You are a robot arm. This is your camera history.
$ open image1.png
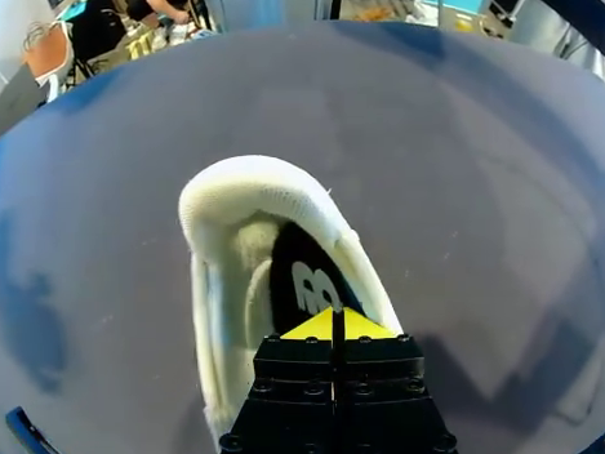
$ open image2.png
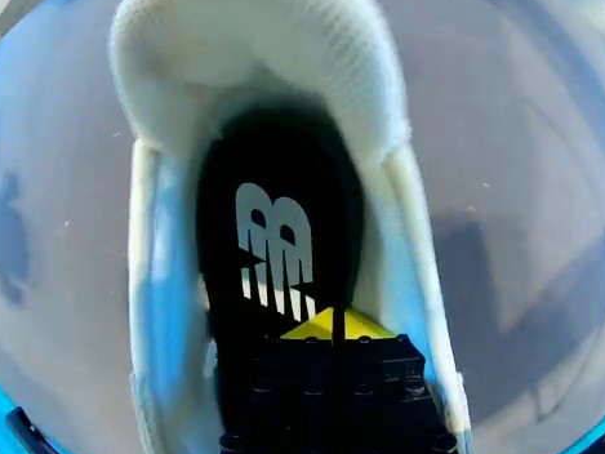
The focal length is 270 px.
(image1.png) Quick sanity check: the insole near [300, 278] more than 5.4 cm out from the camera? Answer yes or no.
Yes
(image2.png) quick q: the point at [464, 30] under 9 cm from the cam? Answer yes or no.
No
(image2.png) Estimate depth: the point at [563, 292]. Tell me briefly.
Approximately 13.7 cm.
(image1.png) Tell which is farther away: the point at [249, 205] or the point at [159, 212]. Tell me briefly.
I'd go with the point at [159, 212].
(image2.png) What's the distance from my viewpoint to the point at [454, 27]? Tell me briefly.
I'd say 13.6 cm.
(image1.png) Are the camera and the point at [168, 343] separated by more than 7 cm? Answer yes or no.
Yes
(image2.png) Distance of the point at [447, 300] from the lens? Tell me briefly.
The point at [447, 300] sits about 14.0 cm away.
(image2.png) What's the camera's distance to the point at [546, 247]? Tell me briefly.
Around 13.7 cm.
